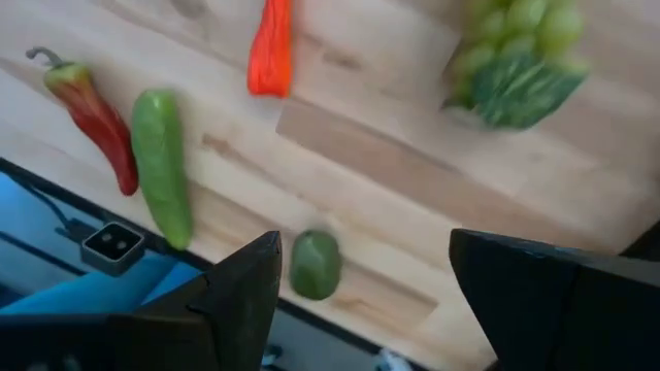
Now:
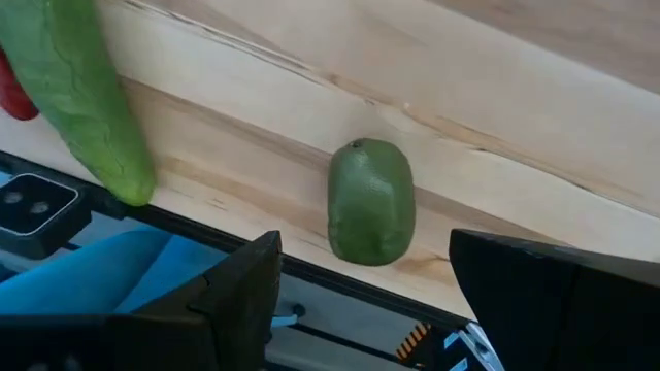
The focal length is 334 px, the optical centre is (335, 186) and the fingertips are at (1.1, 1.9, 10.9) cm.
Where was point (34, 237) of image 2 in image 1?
[118, 263]
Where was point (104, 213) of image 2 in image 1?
[155, 250]
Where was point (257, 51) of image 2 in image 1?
[264, 178]
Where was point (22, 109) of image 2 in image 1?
[130, 188]
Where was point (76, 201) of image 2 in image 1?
[141, 242]
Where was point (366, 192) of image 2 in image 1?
[310, 257]
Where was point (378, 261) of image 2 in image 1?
[316, 297]
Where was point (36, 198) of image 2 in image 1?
[119, 238]
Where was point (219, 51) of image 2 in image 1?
[244, 175]
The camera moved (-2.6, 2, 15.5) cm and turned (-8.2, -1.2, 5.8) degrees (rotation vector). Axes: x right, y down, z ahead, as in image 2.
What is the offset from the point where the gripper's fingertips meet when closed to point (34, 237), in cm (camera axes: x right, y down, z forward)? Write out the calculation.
Match in image 1: (118, 263)
Lens distortion: small
With the camera's turn undone = (118, 263) rotated by (8.2, 1.2, -5.8) degrees = (139, 234)
Parallax in x = 139 − 34 = 105 px
Pixels from centre = 139 − 335 = -196 px
Depth = (focal length × move right − pixels from centre × move ahead) / parallax = (334 × (-2.6) − (-196) × 15.5) / 105 = (-868.4 − (-3038)) / 105 = 2169.6 / 105 = 20.7 cm
Right of the camera ≈ -18.9 cm
Down from the camera ≈ 3.2 cm
Offset = (right, down, depth) − fingertips = (-18.9, 3.2, 20.7) − (1.1, 1.9, 10.9) = (-20.0, 1.3, 9.8) cm
Between the fingers? no
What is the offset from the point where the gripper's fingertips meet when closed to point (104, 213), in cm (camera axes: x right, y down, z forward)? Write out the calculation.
Match in image 1: (155, 250)
Lens distortion: small
With the camera's turn undone = (155, 250) rotated by (8.2, 1.2, -5.8) degrees = (172, 218)
Parallax in x = 172 − 104 = 68 px
Pixels from centre = 172 − 335 = -163 px
Depth = (focal length × move right − pixels from centre × move ahead) / parallax = (334 × (-2.6) − (-163) × 15.5) / 68 = (-868.4 − (-2526.5)) / 68 = 1658.1 / 68 = 24.4 cm
Right of the camera ≈ -17.1 cm
Down from the camera ≈ 2.0 cm
Offset = (right, down, depth) − fingertips = (-17.1, 2.0, 24.4) − (1.1, 1.9, 10.9) = (-18.2, 0.1, 13.5) cm
Between the fingers? no
